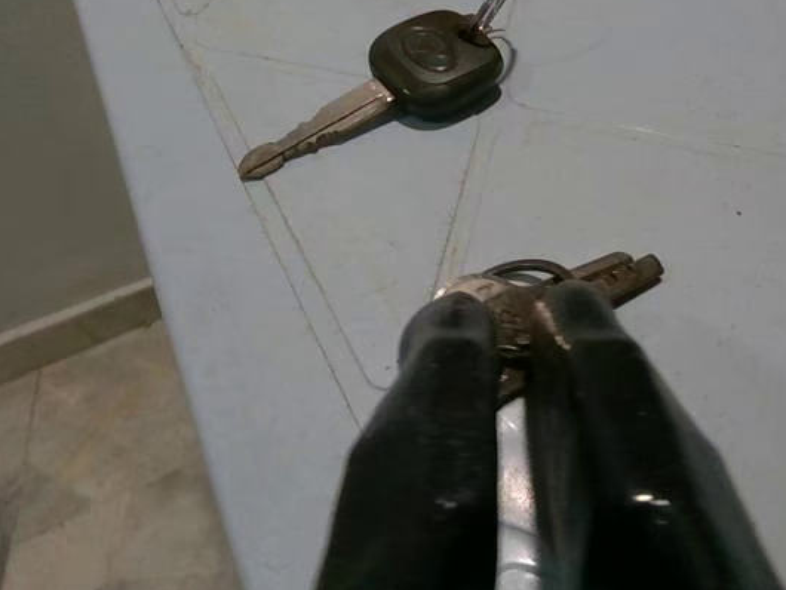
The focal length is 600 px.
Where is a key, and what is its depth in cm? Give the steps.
Location: (435, 64)
Edges: (241, 177), (487, 37)
Apparent size = √((487 − 241)² + (177 − 37)²) = 283 px
Physical size ≈ 7.2 cm
Distance from the camera = focal length × physical size ÷ apparent size = 600 × 7.2 ÷ 283 = 15.3 cm
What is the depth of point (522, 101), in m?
0.16
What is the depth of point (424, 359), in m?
0.09
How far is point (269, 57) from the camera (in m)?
0.18
